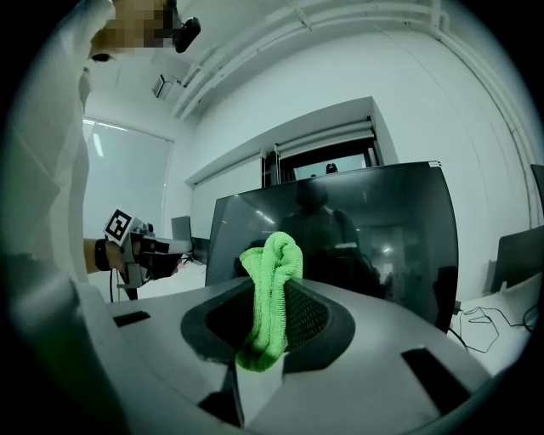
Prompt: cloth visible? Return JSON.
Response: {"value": true}

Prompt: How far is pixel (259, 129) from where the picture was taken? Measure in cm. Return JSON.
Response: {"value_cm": 85.4}

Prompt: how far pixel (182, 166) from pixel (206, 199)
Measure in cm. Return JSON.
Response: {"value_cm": 72.7}

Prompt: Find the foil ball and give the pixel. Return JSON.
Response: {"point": null}

